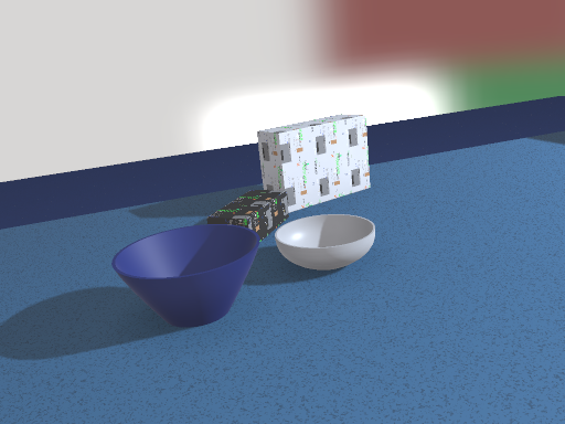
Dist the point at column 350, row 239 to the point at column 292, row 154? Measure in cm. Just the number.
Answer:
17.1
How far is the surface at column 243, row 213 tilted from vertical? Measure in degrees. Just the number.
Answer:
88
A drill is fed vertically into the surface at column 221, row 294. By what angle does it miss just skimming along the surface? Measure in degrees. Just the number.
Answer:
30
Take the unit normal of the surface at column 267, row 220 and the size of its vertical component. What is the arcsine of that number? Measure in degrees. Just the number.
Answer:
0
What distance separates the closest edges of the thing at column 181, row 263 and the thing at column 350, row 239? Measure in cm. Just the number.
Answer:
4.0
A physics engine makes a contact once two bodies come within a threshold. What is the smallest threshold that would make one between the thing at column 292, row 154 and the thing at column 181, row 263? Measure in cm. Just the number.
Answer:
19.9
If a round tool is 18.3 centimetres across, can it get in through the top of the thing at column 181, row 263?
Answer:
No
